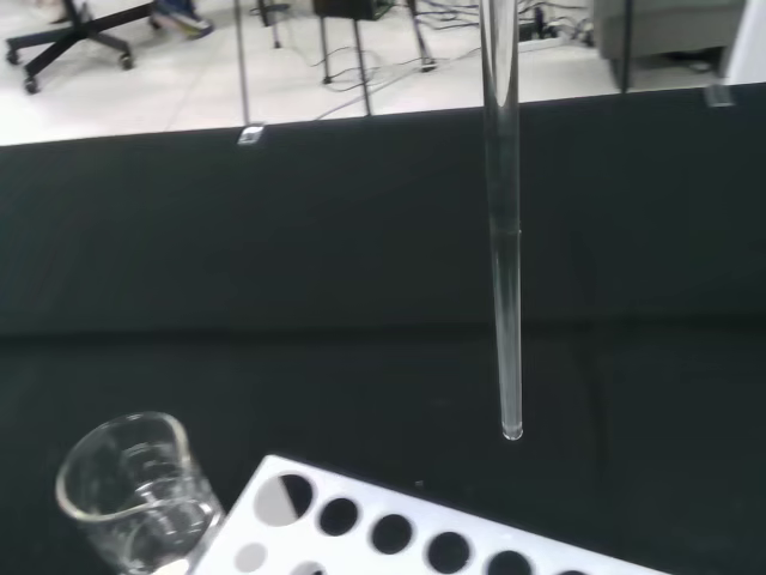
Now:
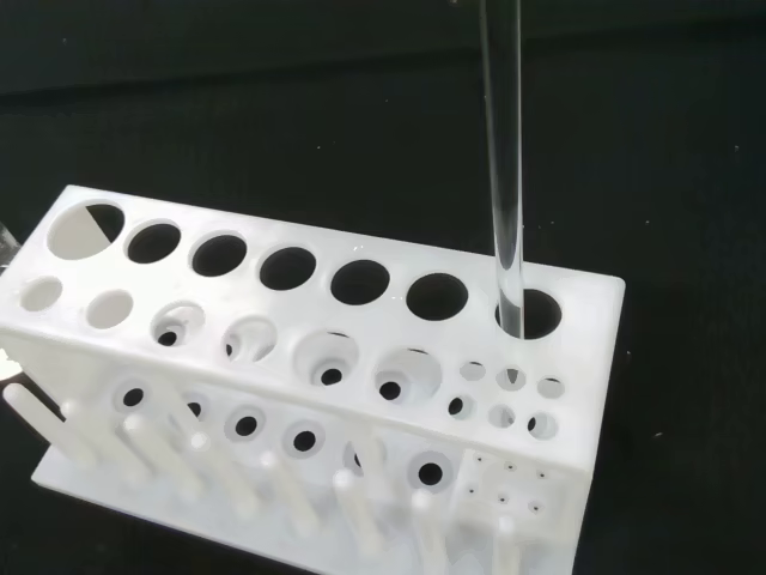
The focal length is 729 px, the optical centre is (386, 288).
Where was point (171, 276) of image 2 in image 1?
[355, 551]
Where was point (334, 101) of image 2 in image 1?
[457, 357]
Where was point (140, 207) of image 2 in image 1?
[327, 481]
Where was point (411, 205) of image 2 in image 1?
[527, 464]
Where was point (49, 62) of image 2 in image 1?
[217, 303]
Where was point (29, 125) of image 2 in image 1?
[200, 360]
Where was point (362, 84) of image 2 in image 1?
[480, 343]
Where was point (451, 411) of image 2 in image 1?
out of view
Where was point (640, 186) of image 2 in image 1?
[732, 465]
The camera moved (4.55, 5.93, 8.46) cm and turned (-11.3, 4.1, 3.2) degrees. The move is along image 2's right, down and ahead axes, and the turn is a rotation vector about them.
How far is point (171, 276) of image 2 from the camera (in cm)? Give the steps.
In image 1: (355, 551)
Lens distortion: small
With the camera's turn undone = (355, 551) rotated by (11.3, -4.1, -3.2) degrees = (315, 401)
Disparity in x = 315 - 171 = 144 px
Pixels from centre = 315 - 386 = -71 px
Depth = (focal length · move right - pixels from centre · move ahead) / disparity = (729 · 4.55 - (-71) · 8.46) / 144 = (3316.95 - (-600.66)) / 144 = 3917.61 / 144 = 27.2 cm
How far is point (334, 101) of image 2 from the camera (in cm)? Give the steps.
In image 1: (457, 357)
Lens distortion: small
With the camera's turn undone = (457, 357) rotated by (11.3, -4.1, -3.2) degrees = (404, 210)
Disparity in y = 210 - 101 = 109 px
Pixels from centre = 210 - 288 = -78 px
Depth = (focal length · move down - pixels from centre · move ahead) / disparity = (729 · 5.93 - (-78) · 8.46) / 109 = (4322.97 - (-659.88)) / 109 = 4982.85 / 109 = 45.7 cm
